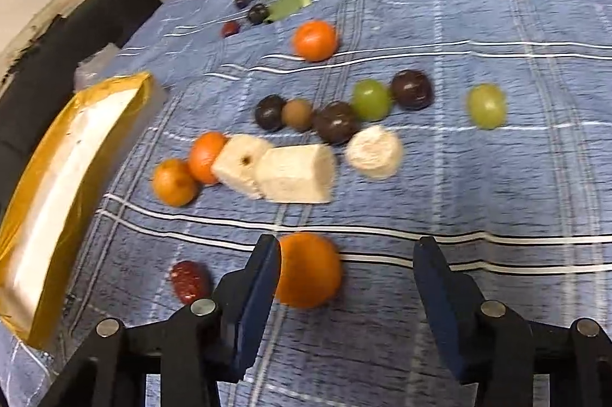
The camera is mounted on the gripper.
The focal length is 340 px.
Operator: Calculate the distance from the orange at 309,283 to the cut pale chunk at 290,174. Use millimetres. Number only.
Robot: 57
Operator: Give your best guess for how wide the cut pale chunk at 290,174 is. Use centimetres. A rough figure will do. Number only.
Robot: 3
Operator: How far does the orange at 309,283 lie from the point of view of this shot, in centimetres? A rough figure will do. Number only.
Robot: 13
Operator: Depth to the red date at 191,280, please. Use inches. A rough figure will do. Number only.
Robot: 6
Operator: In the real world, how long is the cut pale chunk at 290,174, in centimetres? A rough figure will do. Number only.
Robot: 4
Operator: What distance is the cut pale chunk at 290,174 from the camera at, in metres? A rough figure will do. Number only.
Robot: 0.17
